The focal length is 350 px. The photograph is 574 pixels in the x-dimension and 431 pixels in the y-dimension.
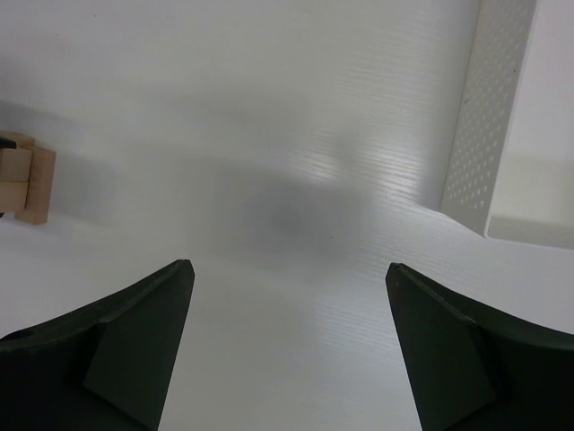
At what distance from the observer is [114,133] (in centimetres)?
33.3

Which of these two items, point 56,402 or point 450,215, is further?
point 450,215

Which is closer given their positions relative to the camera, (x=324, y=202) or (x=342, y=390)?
(x=324, y=202)

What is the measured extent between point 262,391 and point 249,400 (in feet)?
0.06

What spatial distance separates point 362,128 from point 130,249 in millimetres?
251

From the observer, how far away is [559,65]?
271 millimetres

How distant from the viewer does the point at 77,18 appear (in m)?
0.32

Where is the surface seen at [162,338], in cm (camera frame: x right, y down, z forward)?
(-4.3, 3.9, 11.5)

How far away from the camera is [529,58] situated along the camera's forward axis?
0.899 feet

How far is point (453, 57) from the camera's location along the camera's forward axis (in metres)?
0.28

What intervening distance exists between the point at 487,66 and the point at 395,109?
74mm

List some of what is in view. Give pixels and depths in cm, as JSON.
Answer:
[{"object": "white perforated tray", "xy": [489, 136], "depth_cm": 22.1}, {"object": "pale blocks", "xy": [22, 183], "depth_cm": 33.2}]

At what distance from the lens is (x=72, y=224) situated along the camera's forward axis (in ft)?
1.16

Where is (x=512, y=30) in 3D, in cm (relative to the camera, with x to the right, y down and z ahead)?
(13.1, -11.3, 20.9)

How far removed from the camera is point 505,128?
0.20 meters

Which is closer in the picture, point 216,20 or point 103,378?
point 103,378

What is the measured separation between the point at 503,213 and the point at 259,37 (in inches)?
10.03

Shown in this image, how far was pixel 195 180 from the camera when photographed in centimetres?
32.9
